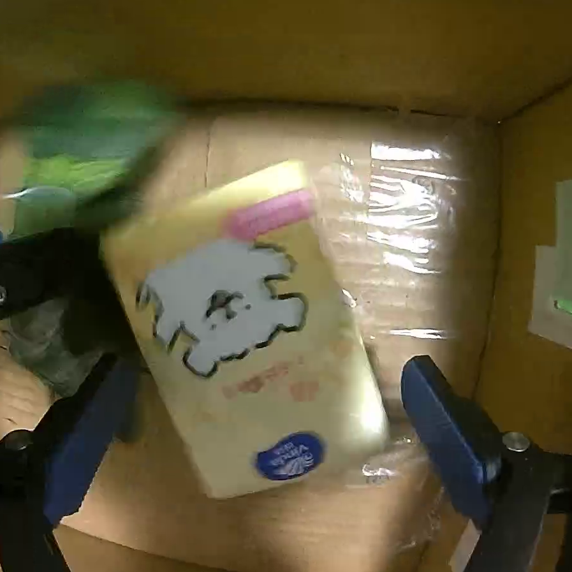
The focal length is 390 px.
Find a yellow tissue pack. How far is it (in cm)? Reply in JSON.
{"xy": [249, 330], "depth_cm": 11.5}
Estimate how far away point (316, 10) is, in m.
0.078
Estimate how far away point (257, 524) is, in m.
0.151
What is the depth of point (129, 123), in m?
0.122
